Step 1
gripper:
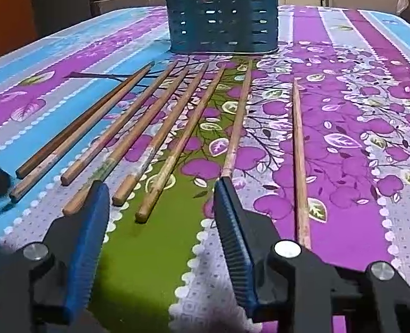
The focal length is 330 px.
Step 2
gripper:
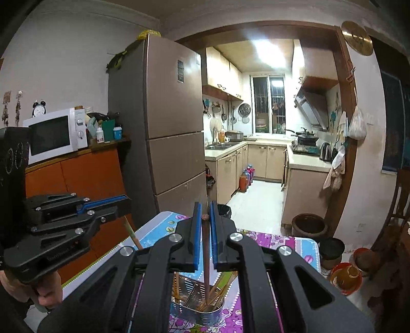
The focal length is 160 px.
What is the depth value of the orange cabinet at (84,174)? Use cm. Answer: Approx. 71.3 centimetres
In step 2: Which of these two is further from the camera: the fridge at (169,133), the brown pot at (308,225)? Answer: The brown pot
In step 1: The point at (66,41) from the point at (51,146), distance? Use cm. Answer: Approx. 40.3 centimetres
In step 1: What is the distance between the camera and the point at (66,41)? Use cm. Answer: Approx. 53.4 centimetres
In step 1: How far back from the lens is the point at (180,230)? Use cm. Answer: Approx. 16.0 centimetres
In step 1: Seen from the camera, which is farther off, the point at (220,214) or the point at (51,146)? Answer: The point at (51,146)
